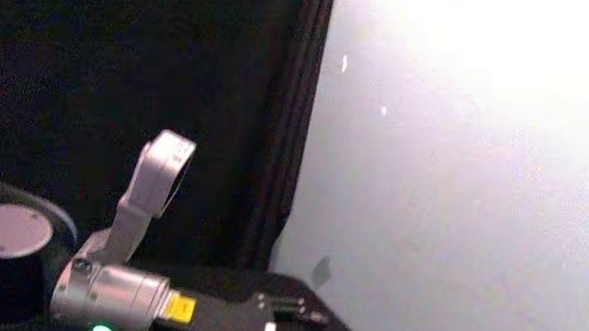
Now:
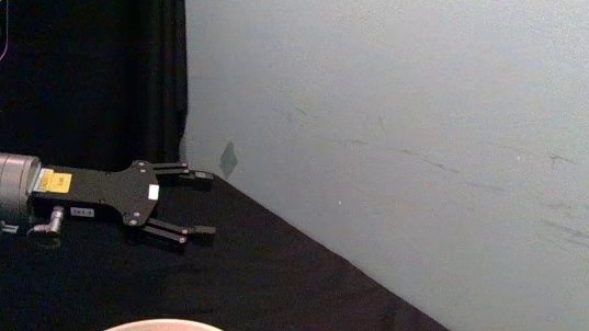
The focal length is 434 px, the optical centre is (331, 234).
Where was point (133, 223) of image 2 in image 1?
out of view
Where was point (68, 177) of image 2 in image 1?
[192, 304]
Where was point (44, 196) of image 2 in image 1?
[167, 324]
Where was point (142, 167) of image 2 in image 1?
[261, 300]
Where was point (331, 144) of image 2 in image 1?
[440, 288]
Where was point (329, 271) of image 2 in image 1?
out of view
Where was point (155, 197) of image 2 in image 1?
out of view
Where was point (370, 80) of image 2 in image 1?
[496, 235]
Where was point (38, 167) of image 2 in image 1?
[167, 288]
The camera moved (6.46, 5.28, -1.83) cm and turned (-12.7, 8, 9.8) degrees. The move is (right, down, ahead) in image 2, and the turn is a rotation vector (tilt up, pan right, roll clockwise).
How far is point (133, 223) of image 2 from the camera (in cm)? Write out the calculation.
Same point in image 1: out of view, so can't triangulate
Estimated depth ≈ 35.7 cm
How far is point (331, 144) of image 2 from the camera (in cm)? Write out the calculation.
Same point in image 1: (440, 288)
Lens distortion: small
Without the rotation = (440, 288) rotated by (12.7, -8, -9.8) degrees = (377, 178)
Shift in x = 377 - 331 = 46 px
Pixels from centre = 377 - 331 = 46 px
Depth = (focal length * move right - pixels from centre * move ahead) / shift = (434 * 6.46 - 46 * (-1.83)) / 46 = (2803.64 - (-84.18)) / 46 = 2887.82 / 46 = 62.8 cm
